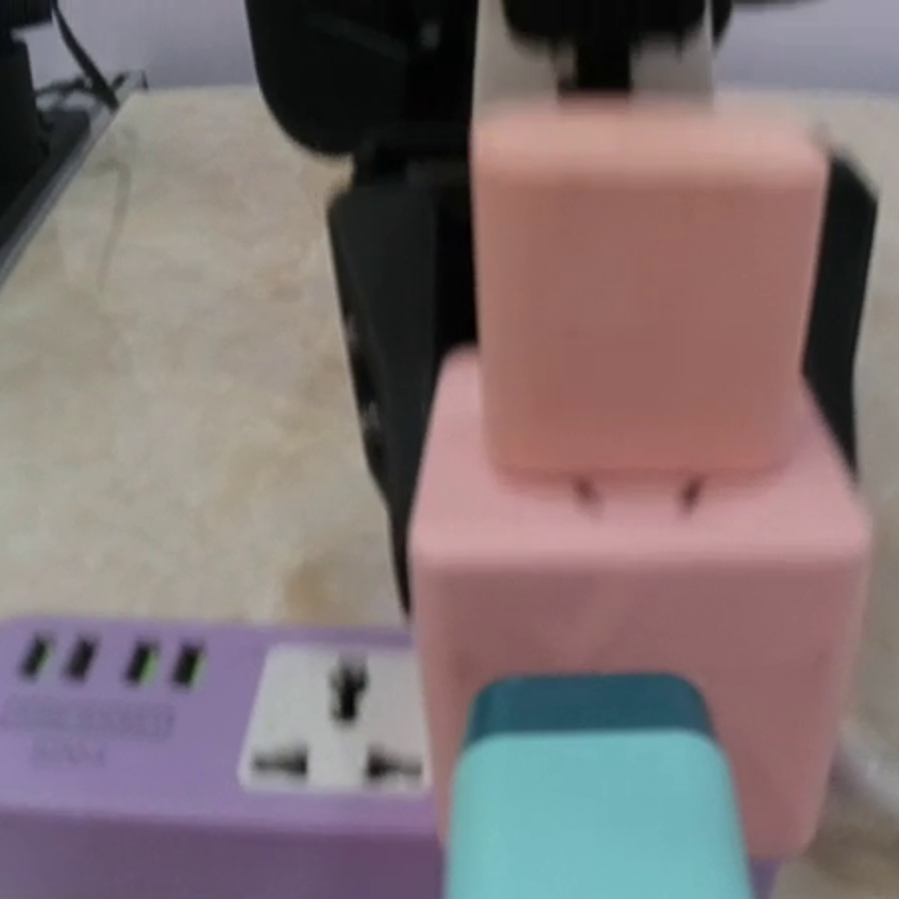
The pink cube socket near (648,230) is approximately 4 centimeters in width.
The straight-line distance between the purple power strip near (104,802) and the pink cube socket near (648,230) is 13 centimeters.
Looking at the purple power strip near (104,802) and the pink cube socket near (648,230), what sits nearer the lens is the pink cube socket.
